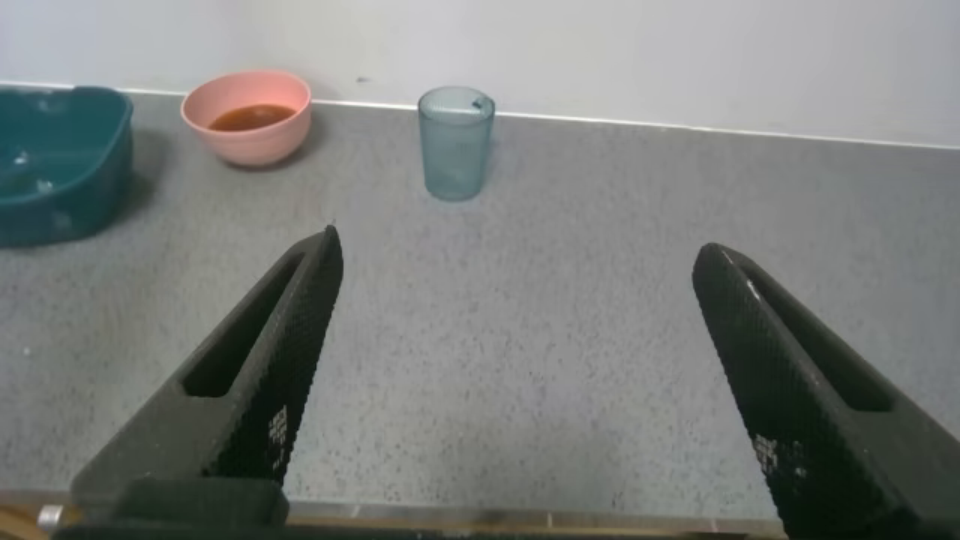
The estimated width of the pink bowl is 14.0 centimetres.
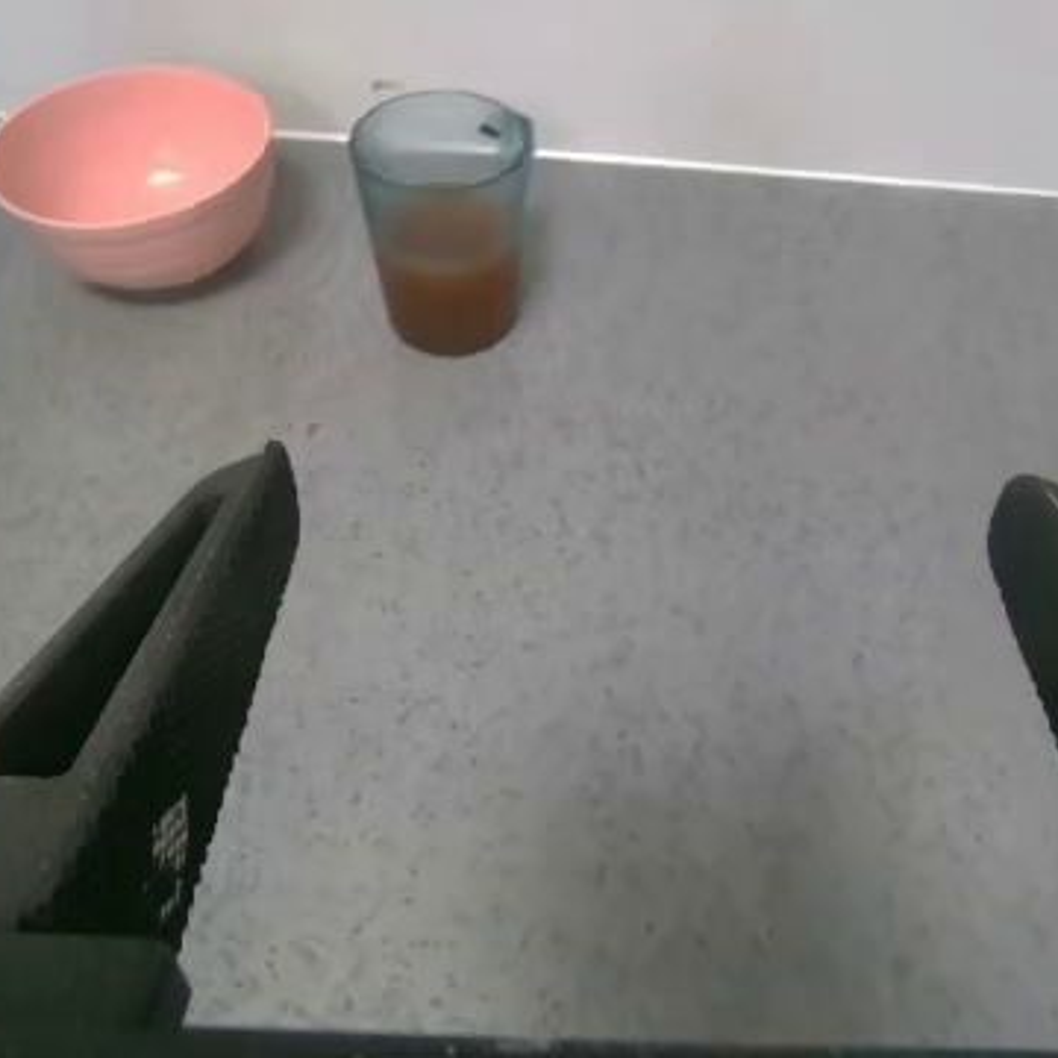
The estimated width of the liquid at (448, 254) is 7.0 centimetres.
